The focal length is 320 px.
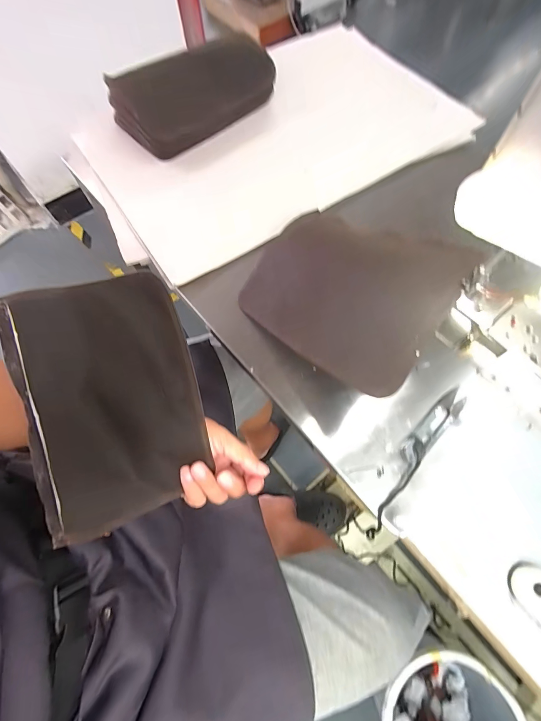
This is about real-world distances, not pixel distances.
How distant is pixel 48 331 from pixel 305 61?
61.4cm

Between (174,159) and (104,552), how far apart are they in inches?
20.53

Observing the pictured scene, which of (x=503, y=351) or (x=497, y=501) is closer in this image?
(x=503, y=351)

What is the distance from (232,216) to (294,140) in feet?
0.518

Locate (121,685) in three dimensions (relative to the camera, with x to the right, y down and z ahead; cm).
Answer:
(-14.3, 31.3, 30.7)

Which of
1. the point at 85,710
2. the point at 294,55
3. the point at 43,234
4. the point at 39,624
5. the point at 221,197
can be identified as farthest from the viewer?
the point at 43,234

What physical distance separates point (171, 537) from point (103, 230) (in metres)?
1.416

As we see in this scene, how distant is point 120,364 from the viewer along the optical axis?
0.308 meters

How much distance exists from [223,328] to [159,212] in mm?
224

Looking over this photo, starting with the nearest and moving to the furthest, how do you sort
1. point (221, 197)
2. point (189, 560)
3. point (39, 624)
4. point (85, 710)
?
point (39, 624) < point (85, 710) < point (189, 560) < point (221, 197)

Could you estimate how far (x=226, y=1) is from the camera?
1.935 meters

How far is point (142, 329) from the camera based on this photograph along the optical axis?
0.992 feet

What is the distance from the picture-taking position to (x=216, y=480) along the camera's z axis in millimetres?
316

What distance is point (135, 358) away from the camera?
30.7 cm

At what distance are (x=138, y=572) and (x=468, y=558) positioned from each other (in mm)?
344

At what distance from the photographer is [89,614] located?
31.0 centimetres

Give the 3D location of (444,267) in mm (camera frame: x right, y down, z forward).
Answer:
(139, -75, 256)

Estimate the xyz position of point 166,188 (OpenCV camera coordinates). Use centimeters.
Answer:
(-15.5, -25.7, 47.6)

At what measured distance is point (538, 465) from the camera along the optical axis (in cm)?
34.3

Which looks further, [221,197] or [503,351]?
[221,197]

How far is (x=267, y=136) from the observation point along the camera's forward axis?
0.498 metres

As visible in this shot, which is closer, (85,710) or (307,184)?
(85,710)

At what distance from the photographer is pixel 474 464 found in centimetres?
36.2
